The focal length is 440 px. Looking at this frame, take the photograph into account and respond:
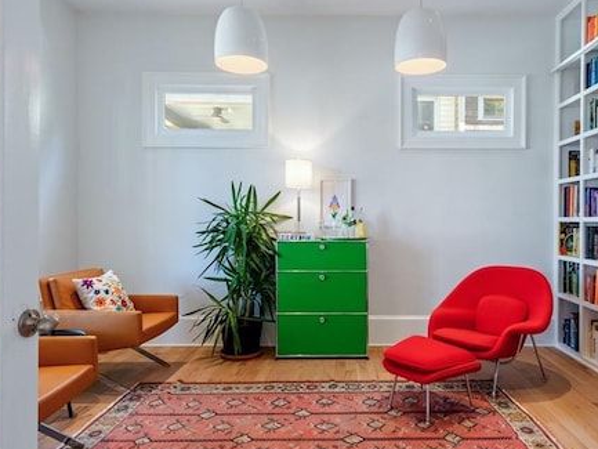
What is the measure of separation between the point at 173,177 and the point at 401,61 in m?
2.50

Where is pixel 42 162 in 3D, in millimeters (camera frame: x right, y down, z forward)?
(-2081, -504, 3807)

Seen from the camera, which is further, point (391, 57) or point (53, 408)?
point (391, 57)

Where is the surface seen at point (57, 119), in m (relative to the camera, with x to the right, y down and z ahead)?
(-2.09, -0.91, 4.07)

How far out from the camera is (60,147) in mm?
4104

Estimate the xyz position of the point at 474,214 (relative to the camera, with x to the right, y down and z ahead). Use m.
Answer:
(1.70, -0.09, 4.15)

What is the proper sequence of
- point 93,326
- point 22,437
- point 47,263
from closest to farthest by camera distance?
point 22,437 < point 93,326 < point 47,263

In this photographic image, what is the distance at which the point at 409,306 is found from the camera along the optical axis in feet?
13.8

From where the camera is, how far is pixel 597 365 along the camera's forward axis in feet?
10.9

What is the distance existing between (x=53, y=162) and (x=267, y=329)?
2.38 m

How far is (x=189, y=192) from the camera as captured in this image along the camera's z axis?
435cm

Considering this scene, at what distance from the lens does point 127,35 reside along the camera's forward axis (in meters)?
4.39

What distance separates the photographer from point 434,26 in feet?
8.74

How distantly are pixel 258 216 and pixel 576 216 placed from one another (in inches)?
109

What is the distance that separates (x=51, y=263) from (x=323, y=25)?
3.26m

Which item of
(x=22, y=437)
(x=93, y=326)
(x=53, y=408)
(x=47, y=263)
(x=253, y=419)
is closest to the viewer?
(x=22, y=437)

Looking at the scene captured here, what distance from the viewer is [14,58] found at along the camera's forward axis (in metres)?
1.06

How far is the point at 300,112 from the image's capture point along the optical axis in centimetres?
427

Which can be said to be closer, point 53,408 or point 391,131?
point 53,408

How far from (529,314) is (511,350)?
427mm

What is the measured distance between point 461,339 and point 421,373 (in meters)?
0.57

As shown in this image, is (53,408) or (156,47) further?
(156,47)

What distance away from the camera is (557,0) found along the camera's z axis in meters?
3.78
